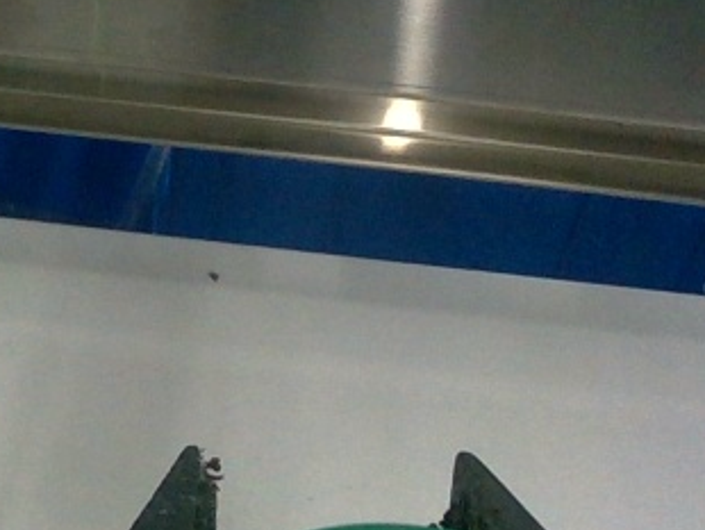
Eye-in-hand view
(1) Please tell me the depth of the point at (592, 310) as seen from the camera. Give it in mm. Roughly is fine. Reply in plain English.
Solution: 458 millimetres, roughly.
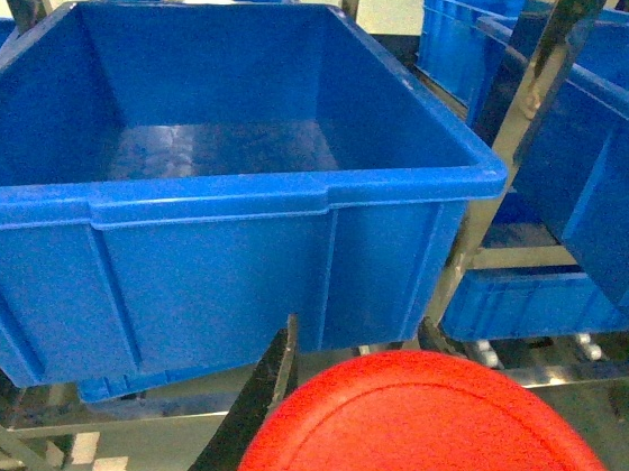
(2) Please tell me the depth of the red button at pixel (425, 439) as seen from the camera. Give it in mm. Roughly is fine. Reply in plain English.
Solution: 69 millimetres, roughly.
